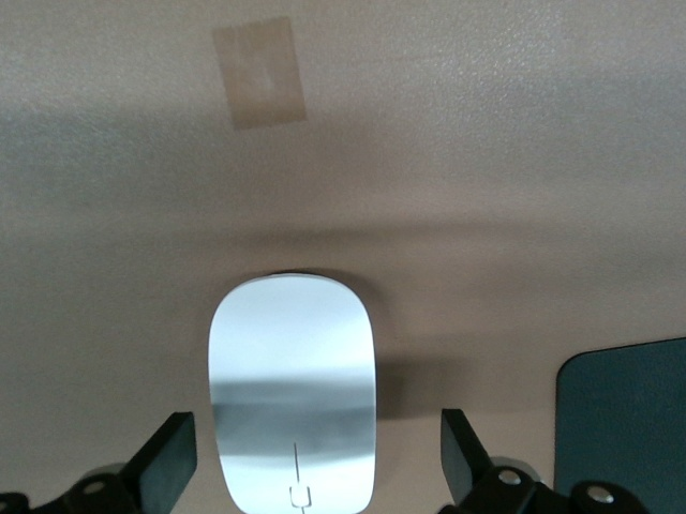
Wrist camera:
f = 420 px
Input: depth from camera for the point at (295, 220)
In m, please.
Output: 0.144 m.
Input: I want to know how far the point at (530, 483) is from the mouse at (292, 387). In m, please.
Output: 0.080 m.
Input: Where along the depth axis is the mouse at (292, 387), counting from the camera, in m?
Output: 0.148 m.
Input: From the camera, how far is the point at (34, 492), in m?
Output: 0.180 m.
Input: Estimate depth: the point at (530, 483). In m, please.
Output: 0.101 m.
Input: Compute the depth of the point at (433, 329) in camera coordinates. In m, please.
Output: 0.160 m.
